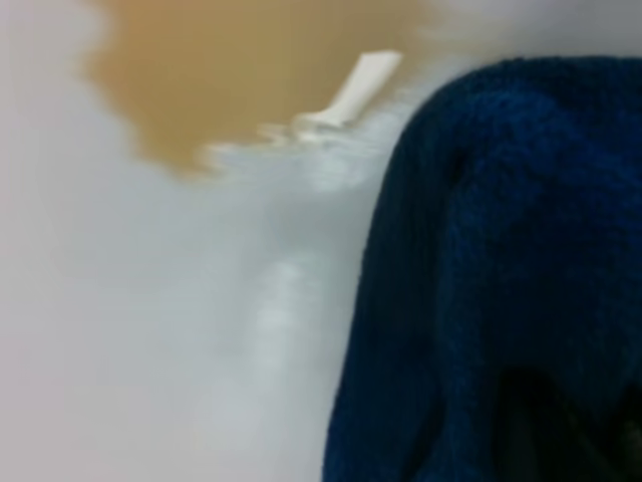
- is the stain located at column 230, row 70 closer than 92 mm to the camera
(Y/N)
- N.
- is pixel column 275, row 330 closer than 200 mm to the camera
(Y/N)
- Y.
- is pixel column 60, row 379 closer than 350 mm to the camera
(Y/N)
- Y.
- is pixel column 558, row 26 closer than 200 mm to the camera
(Y/N)
- Y.
- is pixel column 139, row 327 closer than 220 mm to the camera
(Y/N)
- Y.
- is pixel column 410, row 434 closer than 200 mm to the camera
(Y/N)
- Y.
